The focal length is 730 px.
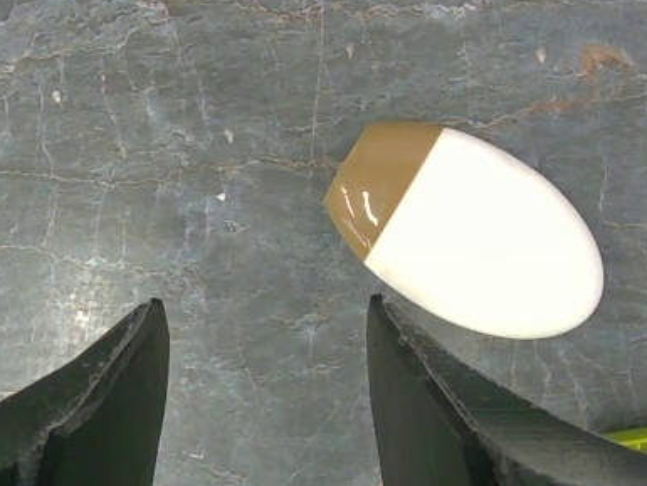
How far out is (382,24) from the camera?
0.285 meters

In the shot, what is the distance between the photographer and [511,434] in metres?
0.082

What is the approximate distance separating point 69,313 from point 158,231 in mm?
47

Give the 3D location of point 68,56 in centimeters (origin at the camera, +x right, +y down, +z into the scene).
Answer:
(-10.4, -7.6, 28.7)

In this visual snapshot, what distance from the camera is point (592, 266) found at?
0.255 metres

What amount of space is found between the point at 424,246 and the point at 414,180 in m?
0.023

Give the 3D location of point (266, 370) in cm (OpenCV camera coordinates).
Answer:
(-2.2, 4.7, 27.0)

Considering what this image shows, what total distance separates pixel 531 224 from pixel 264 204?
9.7 centimetres

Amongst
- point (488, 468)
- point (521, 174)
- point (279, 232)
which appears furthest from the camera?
point (279, 232)

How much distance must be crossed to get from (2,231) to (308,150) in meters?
0.125

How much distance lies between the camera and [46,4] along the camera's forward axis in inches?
11.43

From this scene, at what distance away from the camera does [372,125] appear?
26.3cm

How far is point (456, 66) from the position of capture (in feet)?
0.926

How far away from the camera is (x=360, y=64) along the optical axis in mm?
283

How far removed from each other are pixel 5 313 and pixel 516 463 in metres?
0.250

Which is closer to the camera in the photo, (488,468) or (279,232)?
(488,468)

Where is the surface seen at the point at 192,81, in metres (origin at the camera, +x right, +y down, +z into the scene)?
(-0.052, -0.064, 0.285)

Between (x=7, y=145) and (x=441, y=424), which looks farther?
(x=7, y=145)

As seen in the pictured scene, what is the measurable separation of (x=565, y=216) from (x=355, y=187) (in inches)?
2.85

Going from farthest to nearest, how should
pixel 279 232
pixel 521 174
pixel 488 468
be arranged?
1. pixel 279 232
2. pixel 521 174
3. pixel 488 468

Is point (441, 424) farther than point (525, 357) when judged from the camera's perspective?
No

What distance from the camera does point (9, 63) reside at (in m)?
0.288

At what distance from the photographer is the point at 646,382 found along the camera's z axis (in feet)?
0.874
